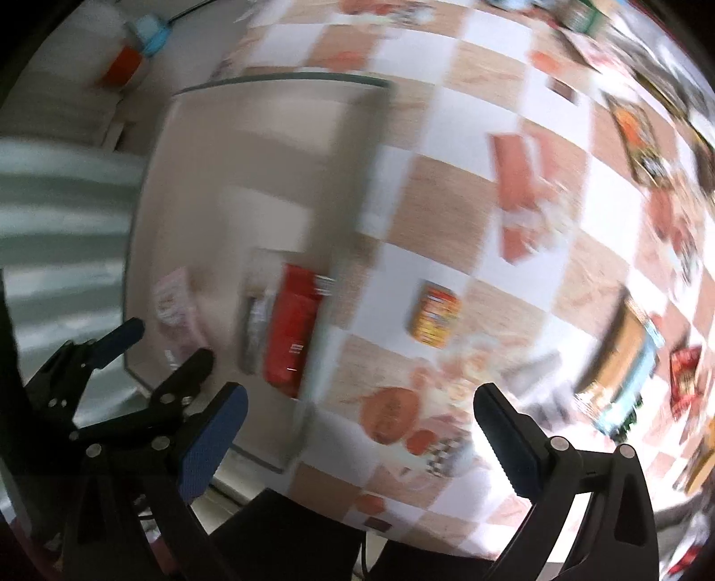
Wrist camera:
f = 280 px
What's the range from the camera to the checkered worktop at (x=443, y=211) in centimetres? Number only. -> 14.1
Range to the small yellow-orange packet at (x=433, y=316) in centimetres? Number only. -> 14.9
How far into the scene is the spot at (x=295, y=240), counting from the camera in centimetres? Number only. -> 16.4
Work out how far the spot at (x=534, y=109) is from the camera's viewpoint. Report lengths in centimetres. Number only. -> 11.4
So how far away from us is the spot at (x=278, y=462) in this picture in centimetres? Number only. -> 19.2
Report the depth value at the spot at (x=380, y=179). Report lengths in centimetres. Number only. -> 14.6
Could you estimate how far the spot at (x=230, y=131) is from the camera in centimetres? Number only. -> 17.1
